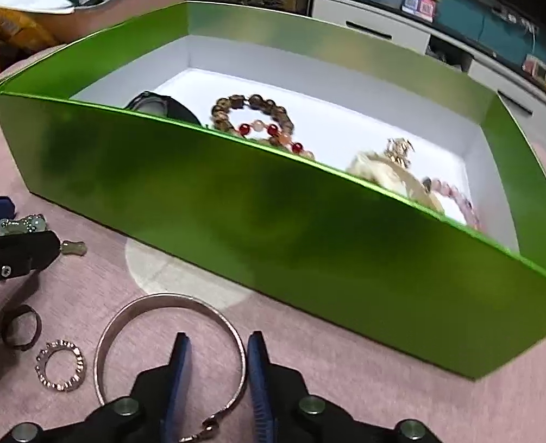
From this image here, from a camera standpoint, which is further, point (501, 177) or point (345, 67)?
point (345, 67)

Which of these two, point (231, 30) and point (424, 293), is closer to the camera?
point (424, 293)

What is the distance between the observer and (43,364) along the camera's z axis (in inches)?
4.09

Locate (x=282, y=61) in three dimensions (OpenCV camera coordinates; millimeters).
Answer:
(12, -140, 270)

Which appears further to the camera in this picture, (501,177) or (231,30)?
(231,30)

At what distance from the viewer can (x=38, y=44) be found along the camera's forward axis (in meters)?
0.318

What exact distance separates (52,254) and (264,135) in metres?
0.154

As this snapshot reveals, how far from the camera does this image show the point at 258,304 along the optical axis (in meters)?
0.143

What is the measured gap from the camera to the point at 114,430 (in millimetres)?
58

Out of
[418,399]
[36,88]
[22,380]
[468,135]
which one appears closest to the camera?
[22,380]

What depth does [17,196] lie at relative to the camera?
164 millimetres

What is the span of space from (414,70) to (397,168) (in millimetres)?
110

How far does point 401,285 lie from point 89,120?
0.126m

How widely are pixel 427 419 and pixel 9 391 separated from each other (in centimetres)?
18.0

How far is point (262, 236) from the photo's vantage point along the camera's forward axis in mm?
119

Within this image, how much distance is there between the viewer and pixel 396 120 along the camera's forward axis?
0.884ft

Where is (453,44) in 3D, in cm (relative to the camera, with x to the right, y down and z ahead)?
(94.7, -90.8, 134.0)

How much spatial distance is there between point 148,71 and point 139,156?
17.7 cm

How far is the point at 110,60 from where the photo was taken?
19.8 cm

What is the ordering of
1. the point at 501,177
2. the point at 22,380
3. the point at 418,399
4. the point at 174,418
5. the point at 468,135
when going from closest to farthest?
the point at 174,418
the point at 22,380
the point at 418,399
the point at 501,177
the point at 468,135

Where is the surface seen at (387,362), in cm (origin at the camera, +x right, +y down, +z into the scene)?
(5.3, 6.0, 13.3)

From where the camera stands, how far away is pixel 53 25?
305 mm

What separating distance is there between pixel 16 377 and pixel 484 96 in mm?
352
